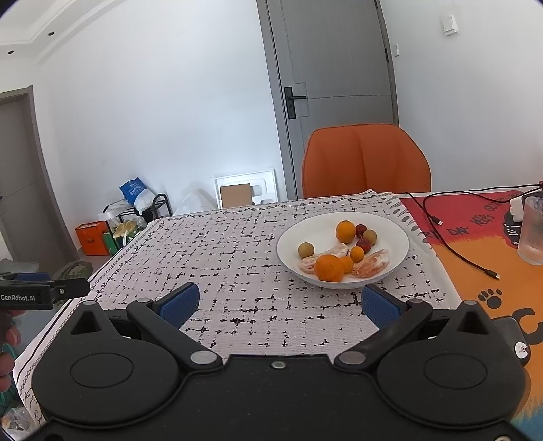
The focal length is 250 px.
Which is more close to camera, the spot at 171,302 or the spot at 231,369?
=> The spot at 231,369.
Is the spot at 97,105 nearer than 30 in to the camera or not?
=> Nope.
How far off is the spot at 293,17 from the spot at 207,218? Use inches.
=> About 64.1 in.
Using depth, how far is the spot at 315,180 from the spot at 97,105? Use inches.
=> About 85.4 in.
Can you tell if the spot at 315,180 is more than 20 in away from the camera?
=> Yep.
